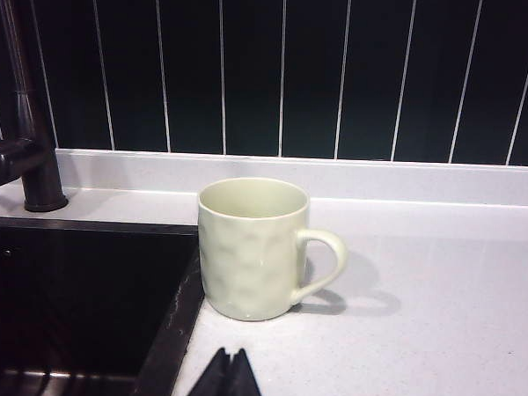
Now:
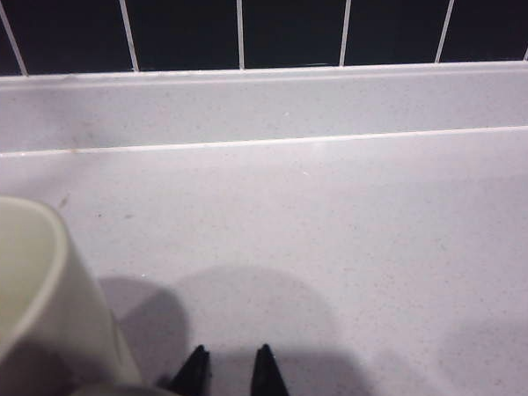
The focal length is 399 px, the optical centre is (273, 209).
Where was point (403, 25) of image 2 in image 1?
[428, 141]
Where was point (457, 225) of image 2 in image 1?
[454, 243]
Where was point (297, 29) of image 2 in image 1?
[367, 140]
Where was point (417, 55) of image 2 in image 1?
[437, 158]
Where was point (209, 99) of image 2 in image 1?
[316, 173]
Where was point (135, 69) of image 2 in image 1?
[280, 156]
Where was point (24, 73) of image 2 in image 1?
[224, 154]
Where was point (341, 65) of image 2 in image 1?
[392, 160]
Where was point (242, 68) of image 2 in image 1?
[335, 158]
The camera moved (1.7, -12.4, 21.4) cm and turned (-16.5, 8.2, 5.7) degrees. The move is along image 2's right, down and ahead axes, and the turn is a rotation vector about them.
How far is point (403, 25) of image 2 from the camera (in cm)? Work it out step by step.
In image 1: (428, 141)
Lens distortion: small
With the camera's turn undone = (428, 141) rotated by (16.5, -8.2, -5.7) degrees = (363, 5)
Parallax in x = 363 - 403 = -40 px
Pixels from centre = 363 - 273 = 90 px
Depth = (focal length * move right - pixels from centre * move ahead) / parallax = (399 * 1.7 - 90 * 21.4) / (-40) = (678.3 - 1926) / (-40) = -1247.7 / (-40) = 31.2 cm
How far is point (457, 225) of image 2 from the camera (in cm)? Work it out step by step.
In image 1: (454, 243)
Lens distortion: small
With the camera's turn undone = (454, 243) rotated by (16.5, -8.2, -5.7) degrees = (389, 113)
Parallax in y = 113 - 225 = -112 px
Pixels from centre = 113 - 209 = -96 px
Depth = (focal length * move down - pixels from centre * move ahead) / parallax = (399 * (-12.4) - (-96) * 21.4) / (-112) = (-4947.6 - (-2054.4)) / (-112) = -2893.2 / (-112) = 25.8 cm
